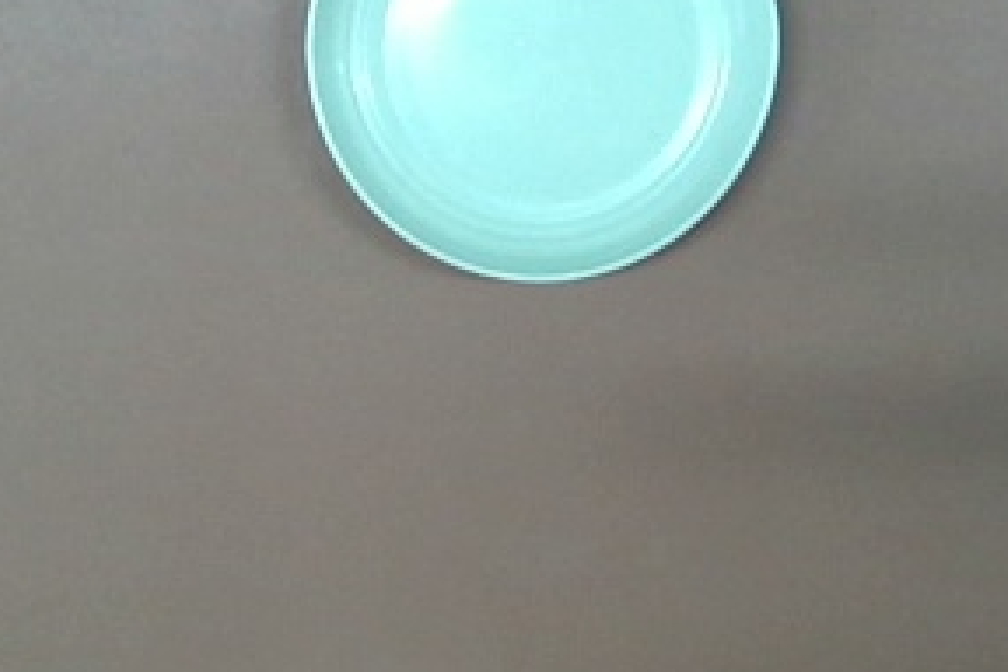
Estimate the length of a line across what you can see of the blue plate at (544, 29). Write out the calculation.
Real span ≈ 19.8 cm
Edges: (309, 43), (778, 43)
Span in pixels = 778 - 309 = 469 px
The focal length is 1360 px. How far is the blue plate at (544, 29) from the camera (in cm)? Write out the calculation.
Distance = focal length * real span / span in pixels = 1360 * 19.8 / 469 = 57.4 cm
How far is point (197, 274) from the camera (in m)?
0.627
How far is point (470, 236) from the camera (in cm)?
60.0
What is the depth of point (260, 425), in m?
0.637
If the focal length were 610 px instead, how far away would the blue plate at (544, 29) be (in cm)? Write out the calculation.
Distance = focal length * real span / span in pixels = 610 * 19.8 / 469 = 25.8 cm
